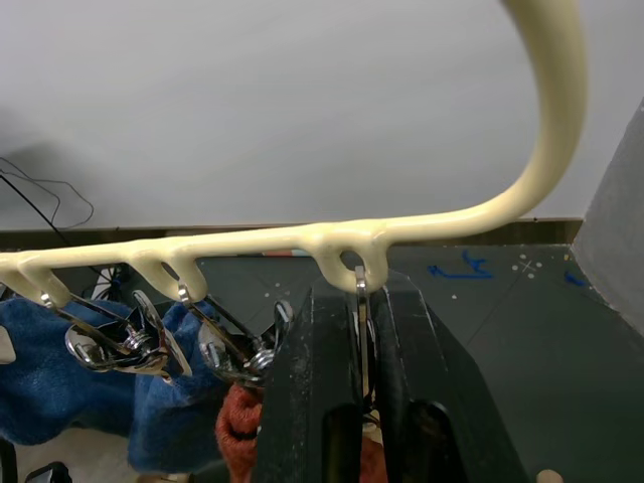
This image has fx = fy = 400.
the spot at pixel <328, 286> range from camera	0.082 metres
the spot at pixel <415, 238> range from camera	0.075 metres
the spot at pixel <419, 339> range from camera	0.068 metres
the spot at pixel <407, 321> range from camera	0.071 metres
